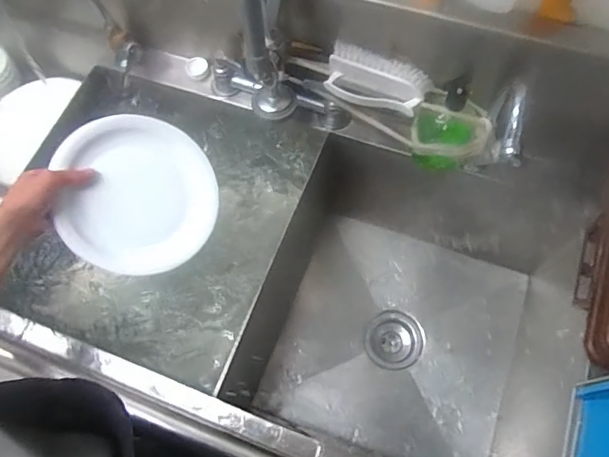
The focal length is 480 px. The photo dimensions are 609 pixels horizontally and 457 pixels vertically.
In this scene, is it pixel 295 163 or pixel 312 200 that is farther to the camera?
pixel 312 200

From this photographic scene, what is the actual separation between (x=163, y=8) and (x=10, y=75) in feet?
1.558

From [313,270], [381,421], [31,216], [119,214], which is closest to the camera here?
[31,216]

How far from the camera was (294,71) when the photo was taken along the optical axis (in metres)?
0.726

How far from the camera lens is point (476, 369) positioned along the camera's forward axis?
939mm

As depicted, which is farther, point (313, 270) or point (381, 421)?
point (313, 270)

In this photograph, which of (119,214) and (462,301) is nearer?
(119,214)

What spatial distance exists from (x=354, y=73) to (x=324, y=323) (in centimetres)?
52.1

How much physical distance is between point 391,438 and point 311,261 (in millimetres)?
375

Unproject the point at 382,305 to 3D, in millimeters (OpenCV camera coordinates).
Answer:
(164, 161, 1004)

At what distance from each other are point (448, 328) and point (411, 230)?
21.5 cm

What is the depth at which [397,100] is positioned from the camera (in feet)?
2.192

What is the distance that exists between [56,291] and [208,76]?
0.442 metres

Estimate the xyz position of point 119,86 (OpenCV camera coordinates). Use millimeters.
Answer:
(-350, -267, 901)

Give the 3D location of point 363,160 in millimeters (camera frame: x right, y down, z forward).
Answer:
(106, -122, 855)

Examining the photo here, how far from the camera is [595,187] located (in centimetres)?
68.2

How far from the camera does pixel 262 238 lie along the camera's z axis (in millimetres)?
773

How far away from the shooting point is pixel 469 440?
0.899 meters

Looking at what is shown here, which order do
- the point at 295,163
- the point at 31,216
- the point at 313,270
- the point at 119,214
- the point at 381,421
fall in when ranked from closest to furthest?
the point at 31,216 → the point at 119,214 → the point at 295,163 → the point at 381,421 → the point at 313,270

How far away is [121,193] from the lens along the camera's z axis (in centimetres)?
69.0

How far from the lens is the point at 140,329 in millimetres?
731

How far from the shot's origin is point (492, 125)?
2.182ft

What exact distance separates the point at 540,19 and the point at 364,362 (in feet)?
2.190
